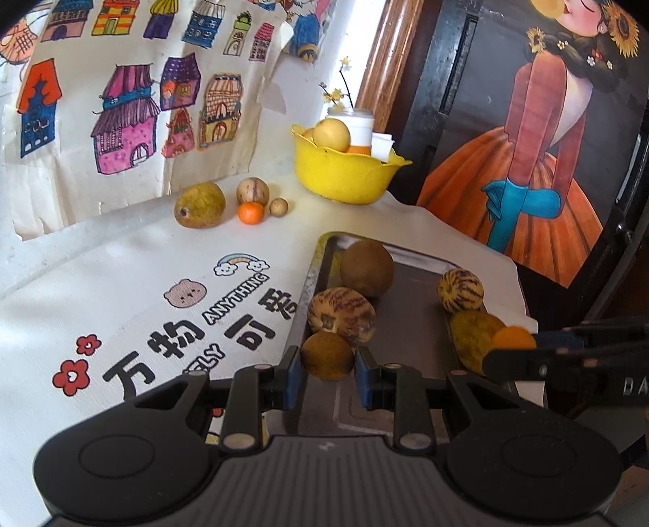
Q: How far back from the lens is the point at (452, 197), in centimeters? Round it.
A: 79 centimeters
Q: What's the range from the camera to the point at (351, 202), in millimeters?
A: 500 millimeters
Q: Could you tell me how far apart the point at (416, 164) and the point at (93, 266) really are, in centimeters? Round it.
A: 79 centimeters
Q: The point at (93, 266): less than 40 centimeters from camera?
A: yes
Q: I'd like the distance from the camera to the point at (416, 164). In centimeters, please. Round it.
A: 78 centimeters
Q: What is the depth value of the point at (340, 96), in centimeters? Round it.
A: 49 centimeters
